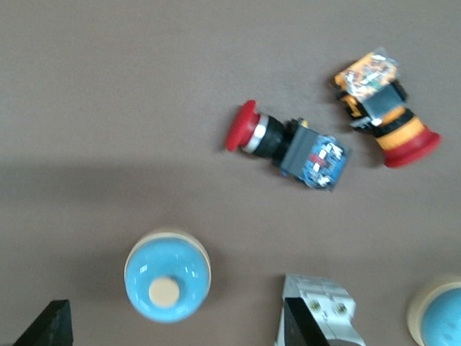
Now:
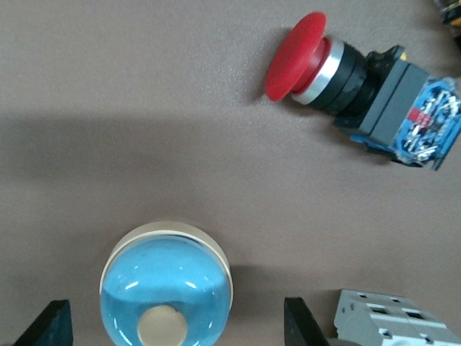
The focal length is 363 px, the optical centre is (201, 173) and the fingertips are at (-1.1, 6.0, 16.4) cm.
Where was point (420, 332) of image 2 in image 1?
[327, 294]
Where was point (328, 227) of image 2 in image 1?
[273, 230]
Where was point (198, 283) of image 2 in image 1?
[187, 265]
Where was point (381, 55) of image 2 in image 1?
[295, 122]
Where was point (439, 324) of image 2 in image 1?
[343, 291]
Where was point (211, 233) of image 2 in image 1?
[197, 236]
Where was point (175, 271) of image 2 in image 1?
[173, 258]
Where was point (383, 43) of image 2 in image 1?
[302, 112]
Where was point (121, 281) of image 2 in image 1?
[138, 264]
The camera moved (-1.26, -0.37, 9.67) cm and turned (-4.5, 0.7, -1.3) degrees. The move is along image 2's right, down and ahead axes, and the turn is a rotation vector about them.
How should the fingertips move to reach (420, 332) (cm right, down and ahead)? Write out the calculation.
In image 1: (327, 294)
Lens distortion: small
With the camera's turn undone = (327, 294) rotated by (4.5, -0.7, 1.3) degrees = (317, 265)
Shift in x = 317 − 420 = -103 px
Pixels from centre = 317 − 201 = 116 px
Depth = (focal length × move right − pixels from centre × move ahead) ÷ shift = (363 × (-1.26) − 116 × 9.67) ÷ (-103) = (-457.38 − 1121.72) ÷ (-103) = -1579.1 ÷ (-103) = 15.3 cm
Right of the camera ≈ 9.4 cm
Down from the camera ≈ 6.8 cm
Offset = (right, down, depth) − fingertips = (9.4, 6.8, 15.3) − (-1.1, 6.0, 16.4) = (10.5, 0.8, -1.1) cm
Would the fingertips close on that exact spot? no
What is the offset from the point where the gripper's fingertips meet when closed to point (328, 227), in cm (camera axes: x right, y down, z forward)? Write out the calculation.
In image 1: (273, 230)
Lens distortion: small
With the camera's turn undone = (273, 230) rotated by (4.5, -0.7, 1.3) degrees = (267, 203)
Shift in x = 267 − 328 = -61 px
Pixels from centre = 267 − 201 = 66 px
Depth = (focal length × move right − pixels from centre × move ahead) ÷ shift = (363 × (-1.26) − 66 × 9.67) ÷ (-61) = (-457.38 − 638.22) ÷ (-61) = -1095.6 ÷ (-61) = 18.0 cm
Right of the camera = (x − centre x) × depth ÷ focal length = (328 − 201) × 18.0 ÷ 363 = 6.3 cm
Down from the camera = (y − centre y) × depth ÷ focal length = (227 − 173) × 18.0 ÷ 363 = 2.7 cm
Offset = (right, down, depth) − fingertips = (6.3, 2.7, 18.0) − (-1.1, 6.0, 16.4) = (7.4, -3.3, 1.6) cm
Would the fingertips close on that exact spot? no
